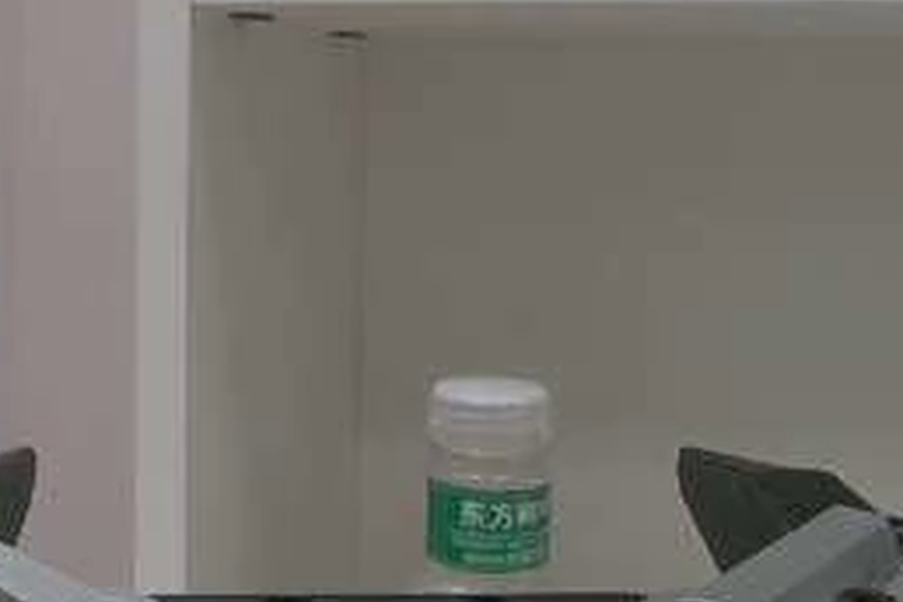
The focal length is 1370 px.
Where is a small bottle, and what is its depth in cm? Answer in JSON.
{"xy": [488, 533], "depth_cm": 43.3}
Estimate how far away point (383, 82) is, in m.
0.66
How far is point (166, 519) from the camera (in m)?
0.44
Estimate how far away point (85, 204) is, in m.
0.71
